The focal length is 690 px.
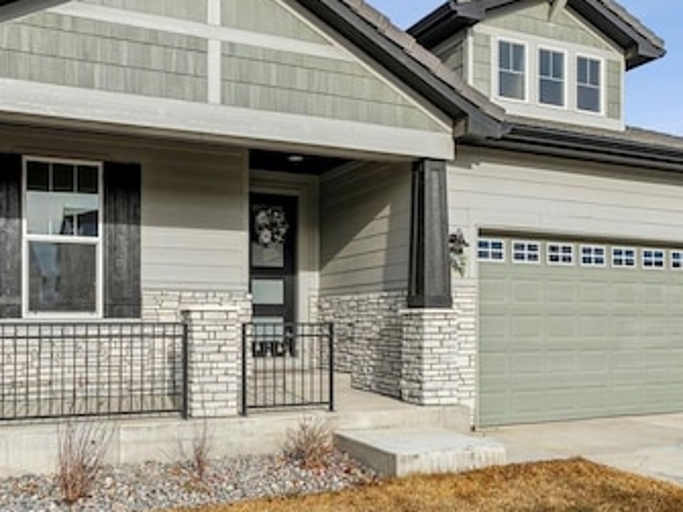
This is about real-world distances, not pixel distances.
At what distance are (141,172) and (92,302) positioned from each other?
1697 mm

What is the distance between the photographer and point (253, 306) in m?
10.2

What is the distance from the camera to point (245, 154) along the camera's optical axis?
9.18 metres

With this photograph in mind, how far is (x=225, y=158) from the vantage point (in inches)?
359

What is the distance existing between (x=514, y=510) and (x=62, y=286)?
19.0ft

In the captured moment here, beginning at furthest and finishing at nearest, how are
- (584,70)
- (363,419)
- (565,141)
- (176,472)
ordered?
1. (584,70)
2. (565,141)
3. (363,419)
4. (176,472)

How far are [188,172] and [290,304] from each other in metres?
2.64

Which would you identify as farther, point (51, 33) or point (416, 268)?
point (416, 268)

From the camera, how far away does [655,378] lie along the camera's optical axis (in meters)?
9.97

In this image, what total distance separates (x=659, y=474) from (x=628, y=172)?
15.8 ft

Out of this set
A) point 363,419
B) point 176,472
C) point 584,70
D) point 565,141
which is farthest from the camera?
point 584,70

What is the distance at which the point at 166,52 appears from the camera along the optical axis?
7145mm

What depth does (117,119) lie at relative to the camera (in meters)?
6.91

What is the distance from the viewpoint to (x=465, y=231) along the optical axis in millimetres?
8669

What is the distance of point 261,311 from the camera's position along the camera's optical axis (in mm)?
10293

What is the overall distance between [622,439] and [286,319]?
500cm

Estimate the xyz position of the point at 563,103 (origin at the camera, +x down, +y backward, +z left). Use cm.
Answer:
(-236, -1075, -346)

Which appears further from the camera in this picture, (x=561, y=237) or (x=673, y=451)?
(x=561, y=237)

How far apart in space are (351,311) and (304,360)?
1.16 metres

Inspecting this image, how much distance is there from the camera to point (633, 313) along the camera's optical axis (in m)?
9.91

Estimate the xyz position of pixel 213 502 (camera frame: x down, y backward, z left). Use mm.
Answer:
(2005, -5573, 1038)

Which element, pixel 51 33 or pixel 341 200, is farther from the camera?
pixel 341 200

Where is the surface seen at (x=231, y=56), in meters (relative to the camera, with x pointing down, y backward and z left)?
(-2.07, -7.40, 1.13)
